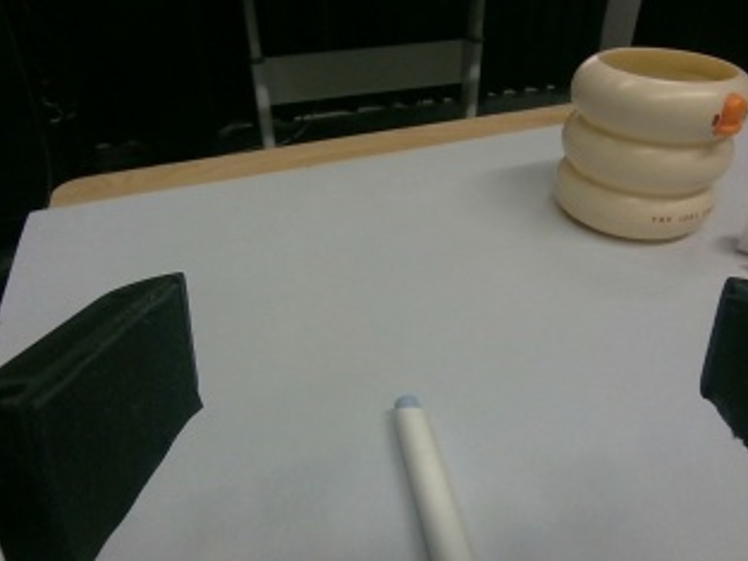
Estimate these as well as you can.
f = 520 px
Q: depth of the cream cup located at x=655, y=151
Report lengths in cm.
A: About 29.4 cm.
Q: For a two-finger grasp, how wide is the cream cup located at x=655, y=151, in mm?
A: About 97 mm.
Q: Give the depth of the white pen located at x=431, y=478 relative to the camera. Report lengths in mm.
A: About 191 mm.
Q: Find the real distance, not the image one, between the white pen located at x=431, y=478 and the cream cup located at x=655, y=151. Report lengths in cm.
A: About 22.3 cm.
